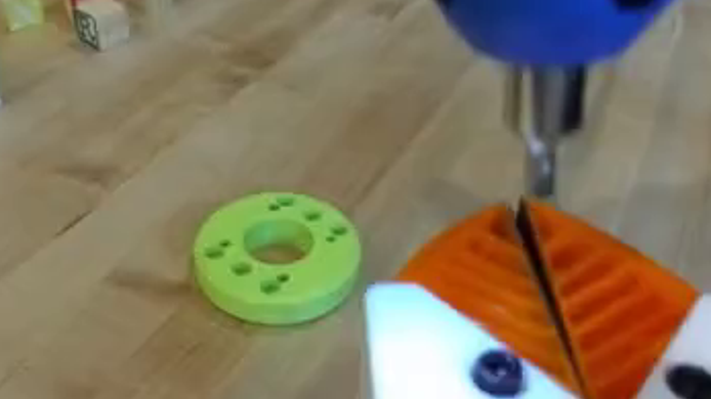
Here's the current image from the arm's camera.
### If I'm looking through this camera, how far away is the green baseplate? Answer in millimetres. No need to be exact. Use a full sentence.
From the lens, the green baseplate is about 412 mm away.

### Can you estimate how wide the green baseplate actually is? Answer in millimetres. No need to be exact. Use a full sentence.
A grasp on the green baseplate requires a jaw opening of about 86 mm.

